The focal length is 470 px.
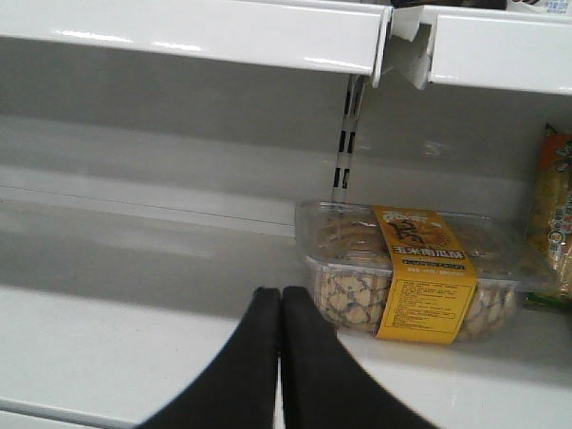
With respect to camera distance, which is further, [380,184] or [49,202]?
[49,202]

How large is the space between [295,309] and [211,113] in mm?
531

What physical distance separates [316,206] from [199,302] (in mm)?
168

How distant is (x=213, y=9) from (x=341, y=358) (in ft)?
0.619

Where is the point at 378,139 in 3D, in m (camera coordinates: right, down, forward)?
(0.116, -0.095, 0.587)

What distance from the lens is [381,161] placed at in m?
0.599

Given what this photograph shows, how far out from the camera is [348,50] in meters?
0.217

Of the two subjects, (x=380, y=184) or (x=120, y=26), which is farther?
(x=380, y=184)

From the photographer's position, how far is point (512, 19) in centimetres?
19.2

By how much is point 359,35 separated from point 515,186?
17.84 inches

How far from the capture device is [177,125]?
61.3 centimetres

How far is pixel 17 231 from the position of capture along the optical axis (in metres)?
0.607

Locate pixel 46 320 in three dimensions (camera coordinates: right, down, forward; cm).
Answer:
(-23.0, 10.1, 45.0)

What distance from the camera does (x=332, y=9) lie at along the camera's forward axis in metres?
0.216

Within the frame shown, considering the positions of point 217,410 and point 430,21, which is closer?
point 217,410

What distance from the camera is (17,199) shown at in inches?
27.07

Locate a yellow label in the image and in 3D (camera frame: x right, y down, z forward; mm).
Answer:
(419,271), at (117, 50, 412)

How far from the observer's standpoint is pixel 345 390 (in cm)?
7.3
